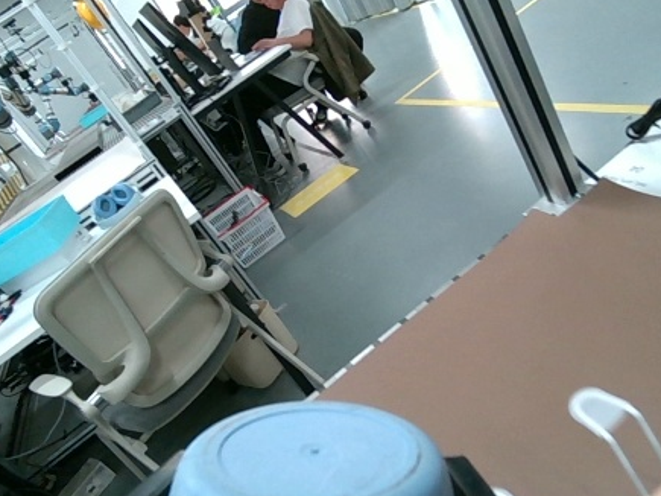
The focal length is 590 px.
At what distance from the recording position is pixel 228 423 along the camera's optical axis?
0.150m

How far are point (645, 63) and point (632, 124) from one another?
213.9 centimetres

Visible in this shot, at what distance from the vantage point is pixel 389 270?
229.2 centimetres

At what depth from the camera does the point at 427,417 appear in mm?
517

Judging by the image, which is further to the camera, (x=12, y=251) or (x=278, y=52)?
(x=278, y=52)

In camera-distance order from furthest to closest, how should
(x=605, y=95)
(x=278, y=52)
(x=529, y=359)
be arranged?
(x=278, y=52), (x=605, y=95), (x=529, y=359)

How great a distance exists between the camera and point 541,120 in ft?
2.011

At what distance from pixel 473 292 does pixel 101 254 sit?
93.0 centimetres

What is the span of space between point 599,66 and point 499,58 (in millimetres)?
2437

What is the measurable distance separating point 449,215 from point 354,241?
474mm

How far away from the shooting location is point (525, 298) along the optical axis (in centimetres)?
57.0

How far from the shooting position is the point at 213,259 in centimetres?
169.1

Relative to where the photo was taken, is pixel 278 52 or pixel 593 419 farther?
pixel 278 52

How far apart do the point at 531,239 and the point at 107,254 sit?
3.244 feet

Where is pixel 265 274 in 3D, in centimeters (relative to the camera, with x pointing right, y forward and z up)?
(-31.5, 289.4, -13.1)

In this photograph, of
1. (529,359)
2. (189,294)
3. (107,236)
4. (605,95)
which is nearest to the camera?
(529,359)

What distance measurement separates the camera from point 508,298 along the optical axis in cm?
58.3

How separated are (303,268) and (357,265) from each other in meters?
0.349

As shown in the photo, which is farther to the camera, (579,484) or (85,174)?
(85,174)

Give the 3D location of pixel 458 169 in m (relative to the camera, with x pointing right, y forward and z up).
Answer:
(0.582, 2.666, 0.354)

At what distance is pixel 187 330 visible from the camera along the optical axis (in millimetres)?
1538

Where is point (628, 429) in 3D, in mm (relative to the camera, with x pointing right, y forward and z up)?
(211, 400, -128)

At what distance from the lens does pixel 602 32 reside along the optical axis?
2.954 metres
